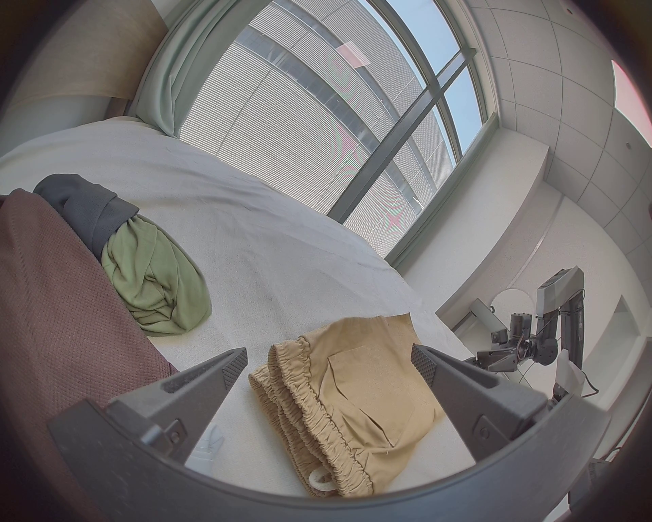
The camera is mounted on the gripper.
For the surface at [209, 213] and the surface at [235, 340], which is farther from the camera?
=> Farther: the surface at [209, 213]
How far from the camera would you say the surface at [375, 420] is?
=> Roughly 14.1 cm.
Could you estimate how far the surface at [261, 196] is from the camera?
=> About 64.9 cm from the camera.
